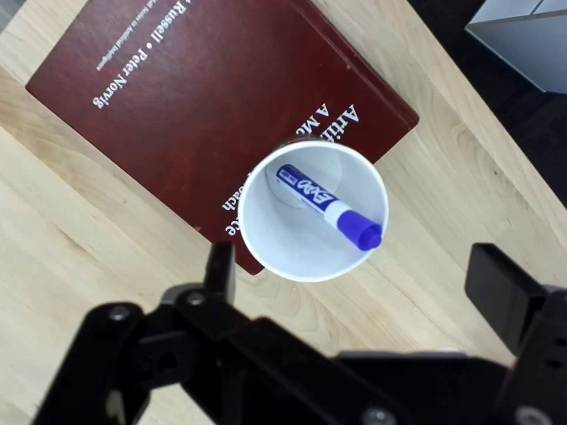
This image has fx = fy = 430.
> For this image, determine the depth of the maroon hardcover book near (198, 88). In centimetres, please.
33.3 cm
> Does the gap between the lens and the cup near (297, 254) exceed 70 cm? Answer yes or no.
no
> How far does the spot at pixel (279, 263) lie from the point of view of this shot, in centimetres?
26.9 cm
